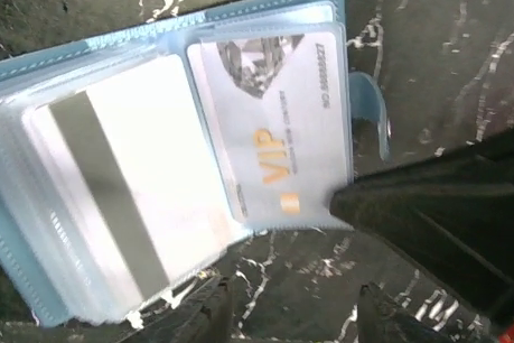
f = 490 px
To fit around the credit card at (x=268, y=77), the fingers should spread 54 millimetres.
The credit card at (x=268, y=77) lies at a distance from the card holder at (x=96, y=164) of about 68 millimetres.
